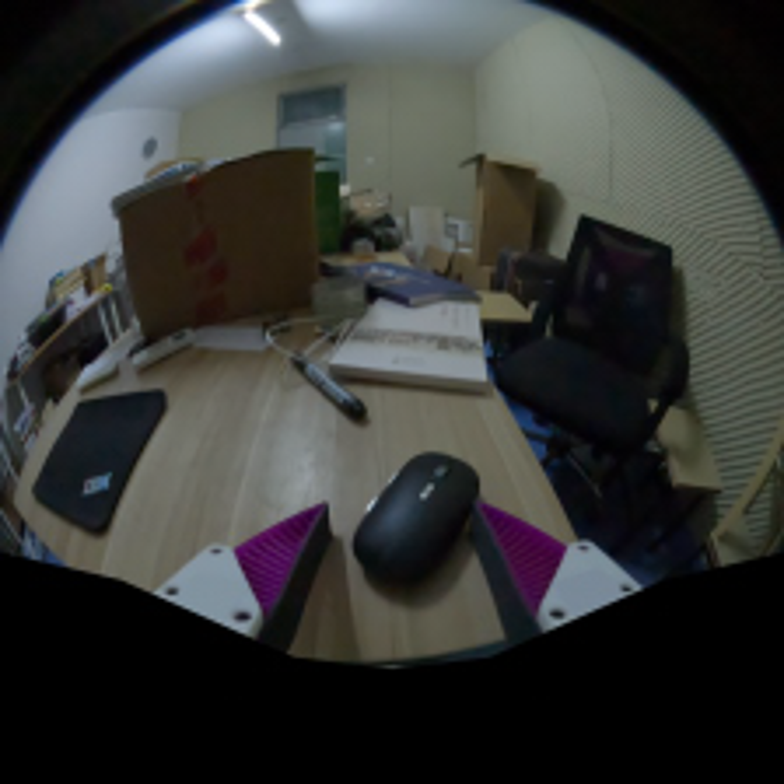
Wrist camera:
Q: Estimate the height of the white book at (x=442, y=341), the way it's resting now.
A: Its top is 1.9 centimetres up.
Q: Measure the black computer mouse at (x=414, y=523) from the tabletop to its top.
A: Its top is 4.4 centimetres up.
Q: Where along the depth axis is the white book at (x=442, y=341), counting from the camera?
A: 38.3 centimetres, roughly.
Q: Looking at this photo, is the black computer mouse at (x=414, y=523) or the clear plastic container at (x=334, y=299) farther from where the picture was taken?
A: The clear plastic container is further away.
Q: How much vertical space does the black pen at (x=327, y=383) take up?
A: Its top is 1.7 centimetres up.
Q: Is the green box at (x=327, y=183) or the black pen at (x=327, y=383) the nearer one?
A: The black pen is closer to the camera.
